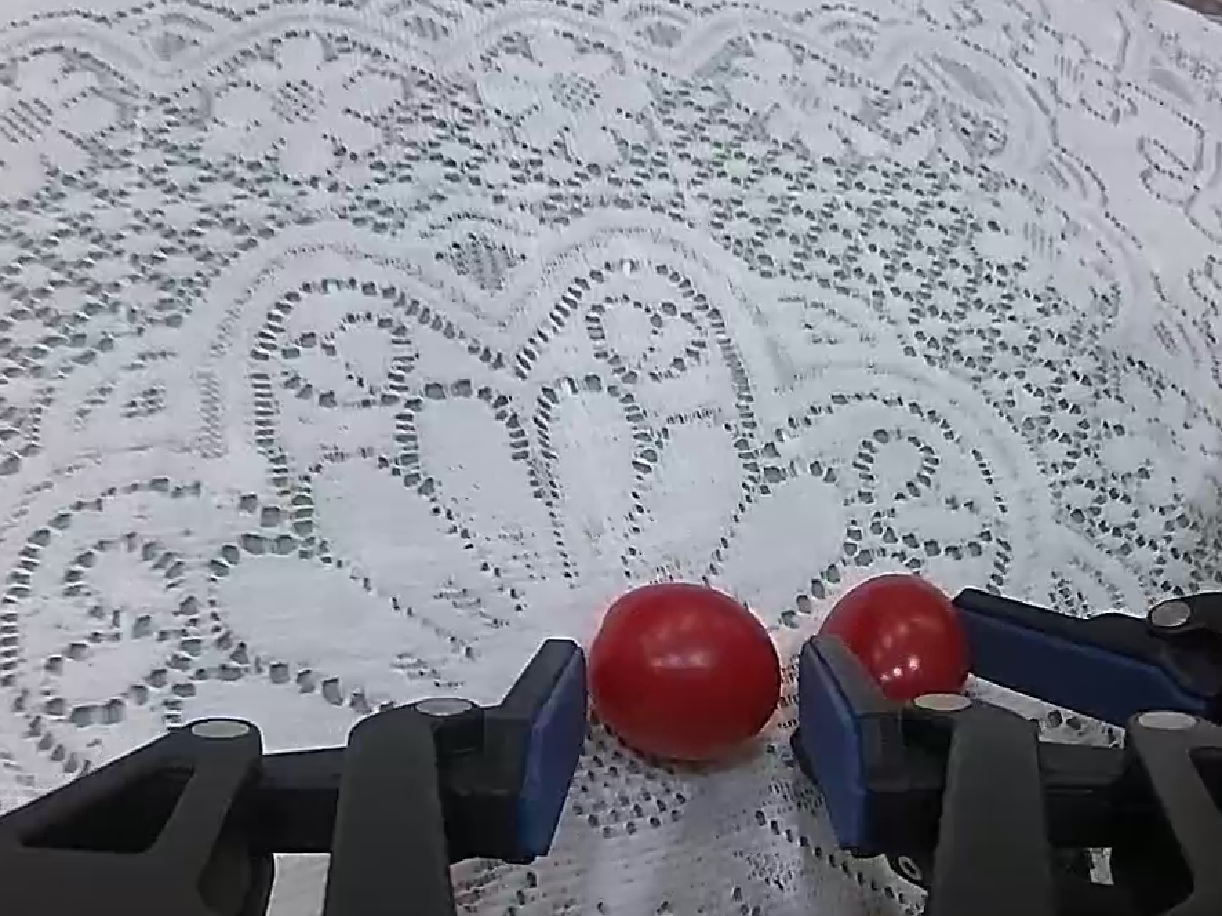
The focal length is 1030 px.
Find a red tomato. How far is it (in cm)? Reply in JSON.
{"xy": [686, 676], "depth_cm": 16.4}
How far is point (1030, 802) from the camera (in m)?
0.082
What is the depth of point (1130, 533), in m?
0.245
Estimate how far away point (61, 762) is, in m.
0.141
